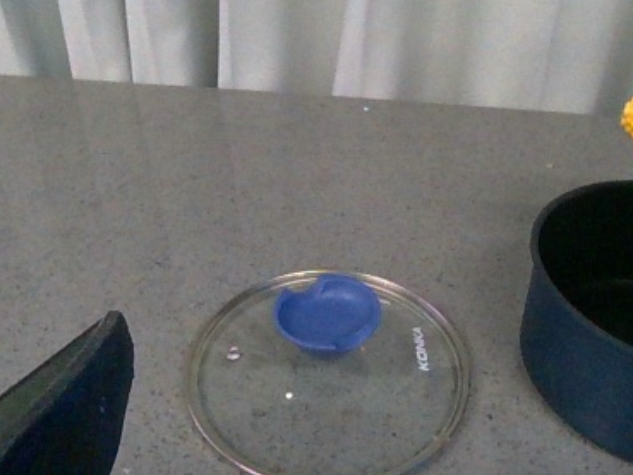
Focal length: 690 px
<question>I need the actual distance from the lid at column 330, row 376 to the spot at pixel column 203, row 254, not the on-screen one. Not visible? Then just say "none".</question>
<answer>I get 156 mm.</answer>
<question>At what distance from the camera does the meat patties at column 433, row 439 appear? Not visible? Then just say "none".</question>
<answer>none</answer>
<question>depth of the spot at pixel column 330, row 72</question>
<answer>Looks like 747 mm.</answer>
